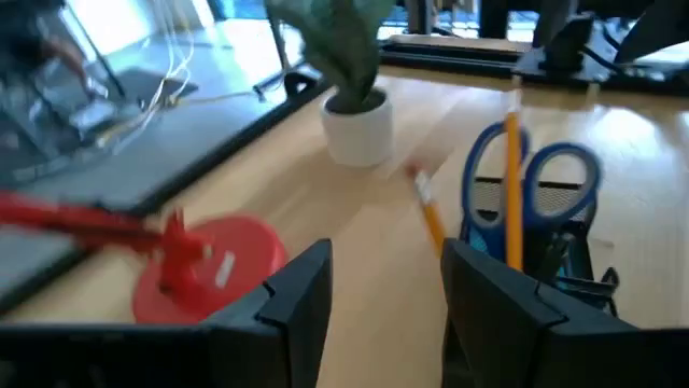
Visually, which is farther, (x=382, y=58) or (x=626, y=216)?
(x=382, y=58)

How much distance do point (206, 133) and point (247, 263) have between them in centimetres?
273.3

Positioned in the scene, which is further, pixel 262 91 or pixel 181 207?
pixel 262 91

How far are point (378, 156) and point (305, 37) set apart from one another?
0.17 m

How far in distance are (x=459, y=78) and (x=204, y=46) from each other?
15.071 feet

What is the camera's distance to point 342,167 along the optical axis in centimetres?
47.6

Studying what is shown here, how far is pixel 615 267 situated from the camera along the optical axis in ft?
1.00

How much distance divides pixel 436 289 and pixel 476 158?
15.6cm

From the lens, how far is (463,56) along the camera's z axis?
2.310 ft

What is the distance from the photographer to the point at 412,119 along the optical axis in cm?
55.0

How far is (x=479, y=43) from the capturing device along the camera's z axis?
0.77 meters

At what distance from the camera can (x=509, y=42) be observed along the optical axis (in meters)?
0.75

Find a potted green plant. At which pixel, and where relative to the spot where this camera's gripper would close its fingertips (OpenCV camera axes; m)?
(355, 119), offset (0.000, -0.114, 0.311)

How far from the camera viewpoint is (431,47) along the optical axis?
73.5cm

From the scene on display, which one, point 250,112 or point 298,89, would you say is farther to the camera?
point 250,112

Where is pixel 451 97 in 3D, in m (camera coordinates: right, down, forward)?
(0.176, -0.170, 0.590)

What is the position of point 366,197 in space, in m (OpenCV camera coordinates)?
(0.023, 0.000, 0.425)

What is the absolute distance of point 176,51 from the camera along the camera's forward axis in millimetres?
4320
